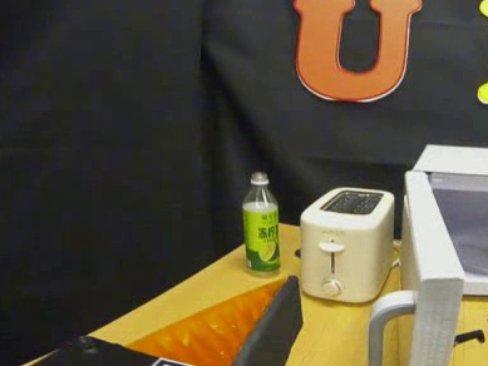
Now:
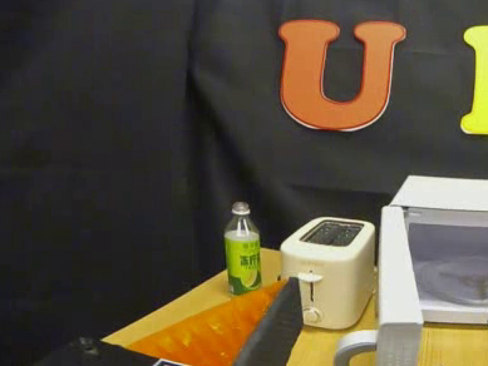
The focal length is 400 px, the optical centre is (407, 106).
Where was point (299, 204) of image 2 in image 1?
[315, 177]
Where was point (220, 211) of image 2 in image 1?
[236, 185]
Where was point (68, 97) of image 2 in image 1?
[81, 72]
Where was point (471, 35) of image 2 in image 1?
[486, 6]
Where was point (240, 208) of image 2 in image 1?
[259, 178]
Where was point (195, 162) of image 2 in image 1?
[210, 137]
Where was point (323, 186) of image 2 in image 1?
[339, 158]
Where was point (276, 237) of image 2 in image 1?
[294, 209]
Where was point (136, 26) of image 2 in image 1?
[149, 2]
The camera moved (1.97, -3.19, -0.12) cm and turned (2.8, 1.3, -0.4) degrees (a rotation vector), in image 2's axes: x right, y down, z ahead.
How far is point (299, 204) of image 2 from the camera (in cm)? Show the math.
Same point in image 1: (315, 177)
Lens distortion: too large to triangulate
Depth by eye ≈ 95.2 cm
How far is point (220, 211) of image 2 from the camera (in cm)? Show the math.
Same point in image 1: (236, 185)
Lens distortion: too large to triangulate
Depth by eye ≈ 96.3 cm
